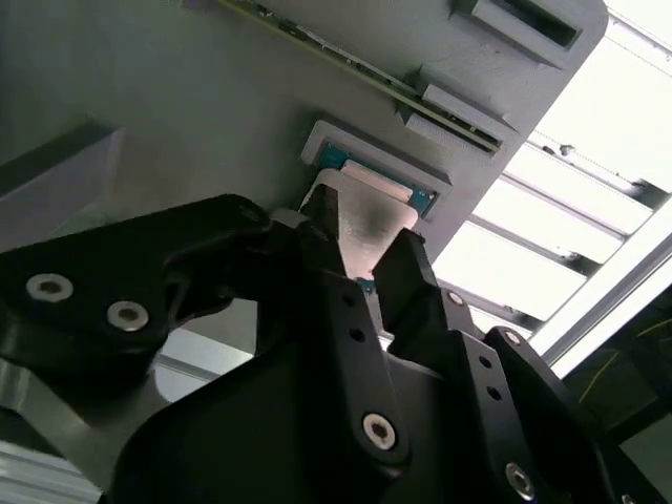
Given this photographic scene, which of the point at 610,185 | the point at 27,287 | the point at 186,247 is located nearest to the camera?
the point at 27,287

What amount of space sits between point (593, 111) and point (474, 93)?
51 millimetres

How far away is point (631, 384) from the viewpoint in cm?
140.2

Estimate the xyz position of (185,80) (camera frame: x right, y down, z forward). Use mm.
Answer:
(-55, -63, 152)

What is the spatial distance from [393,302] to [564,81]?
100mm

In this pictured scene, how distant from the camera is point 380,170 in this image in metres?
0.157

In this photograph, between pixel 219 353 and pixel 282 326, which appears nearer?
pixel 282 326

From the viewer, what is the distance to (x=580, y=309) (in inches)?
8.16

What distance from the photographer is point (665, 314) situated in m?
1.204

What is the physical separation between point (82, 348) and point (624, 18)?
18.5 cm

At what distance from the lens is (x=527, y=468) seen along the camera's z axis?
0.069 m

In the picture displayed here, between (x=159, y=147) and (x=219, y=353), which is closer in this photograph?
(x=159, y=147)

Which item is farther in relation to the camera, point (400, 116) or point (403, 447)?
point (400, 116)

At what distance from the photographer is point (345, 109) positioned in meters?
0.155

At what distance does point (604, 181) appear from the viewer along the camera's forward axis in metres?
0.174

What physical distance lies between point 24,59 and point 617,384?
5.705 feet

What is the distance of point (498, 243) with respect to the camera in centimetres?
19.0

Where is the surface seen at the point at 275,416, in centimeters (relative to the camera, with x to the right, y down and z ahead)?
(-0.9, 2.7, 6.6)

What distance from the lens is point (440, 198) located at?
16.0cm

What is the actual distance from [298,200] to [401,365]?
104 mm

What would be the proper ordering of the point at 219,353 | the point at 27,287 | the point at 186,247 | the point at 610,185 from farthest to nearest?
the point at 219,353
the point at 610,185
the point at 186,247
the point at 27,287

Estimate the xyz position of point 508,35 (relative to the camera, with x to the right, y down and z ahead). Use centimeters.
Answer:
(5.0, -6.2, 11.9)

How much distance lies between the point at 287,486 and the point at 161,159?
147 millimetres
